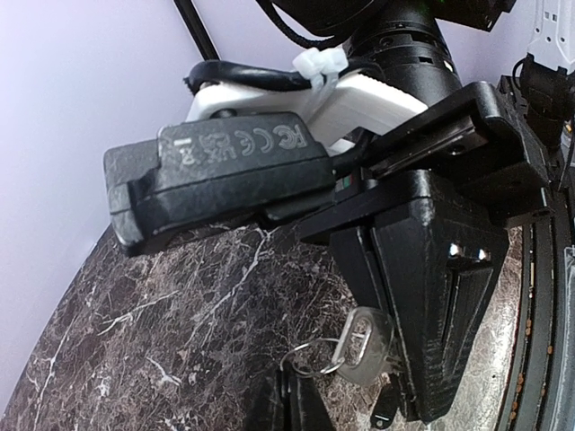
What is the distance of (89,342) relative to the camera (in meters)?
0.41

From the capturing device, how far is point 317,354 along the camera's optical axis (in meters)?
0.30

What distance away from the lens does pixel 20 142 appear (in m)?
0.42

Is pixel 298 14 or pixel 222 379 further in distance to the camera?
pixel 222 379

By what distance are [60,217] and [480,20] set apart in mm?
685

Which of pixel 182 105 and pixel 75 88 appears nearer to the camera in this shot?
pixel 75 88

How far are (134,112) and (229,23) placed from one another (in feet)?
1.10

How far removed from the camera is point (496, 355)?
232 mm

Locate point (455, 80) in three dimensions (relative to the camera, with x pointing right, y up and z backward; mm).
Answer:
(75, 58, -109)

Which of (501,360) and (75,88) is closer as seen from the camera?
(501,360)

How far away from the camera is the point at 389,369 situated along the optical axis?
93mm

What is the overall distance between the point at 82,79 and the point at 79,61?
4.0 centimetres

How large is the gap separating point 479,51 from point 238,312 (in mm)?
639

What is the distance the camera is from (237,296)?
380 millimetres

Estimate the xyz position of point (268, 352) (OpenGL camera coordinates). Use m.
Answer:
(-0.013, -0.151, -0.320)

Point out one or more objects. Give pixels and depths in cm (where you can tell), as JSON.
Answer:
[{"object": "thin wire keyring", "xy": [310, 359]}, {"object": "silver key", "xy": [364, 346], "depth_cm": 8.8}]

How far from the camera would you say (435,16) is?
13.5 cm

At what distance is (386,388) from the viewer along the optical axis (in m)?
0.25
